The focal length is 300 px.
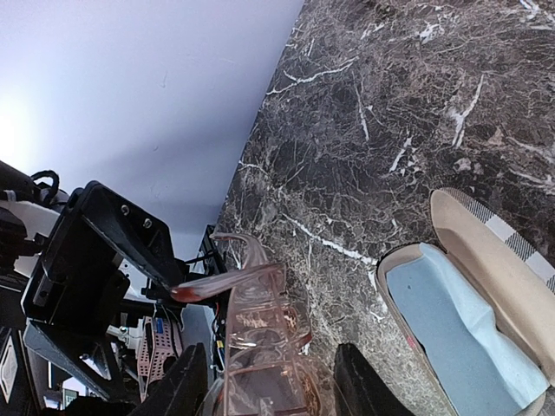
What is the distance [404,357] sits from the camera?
20.6cm

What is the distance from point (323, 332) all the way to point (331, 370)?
0.04 metres

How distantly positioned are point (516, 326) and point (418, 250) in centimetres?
9.5

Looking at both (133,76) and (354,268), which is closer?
(354,268)

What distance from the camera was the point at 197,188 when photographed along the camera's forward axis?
693mm

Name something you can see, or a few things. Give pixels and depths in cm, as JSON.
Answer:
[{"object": "case", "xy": [460, 329], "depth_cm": 15.9}]

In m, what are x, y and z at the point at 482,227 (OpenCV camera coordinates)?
(0.119, 0.011, 0.137)

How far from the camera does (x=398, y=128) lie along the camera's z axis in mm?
271

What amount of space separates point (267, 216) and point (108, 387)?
36.7 cm

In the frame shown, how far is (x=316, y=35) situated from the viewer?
46.7 centimetres

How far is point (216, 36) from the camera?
1.857ft

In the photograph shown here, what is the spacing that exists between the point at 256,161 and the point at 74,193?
0.42 metres

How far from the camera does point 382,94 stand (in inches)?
11.75

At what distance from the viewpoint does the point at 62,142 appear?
542 mm

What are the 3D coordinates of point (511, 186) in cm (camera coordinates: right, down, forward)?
(17.0, -1.5, 16.1)

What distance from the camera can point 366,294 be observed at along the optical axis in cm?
26.4

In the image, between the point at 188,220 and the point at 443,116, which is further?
the point at 188,220

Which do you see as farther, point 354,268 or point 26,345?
point 354,268
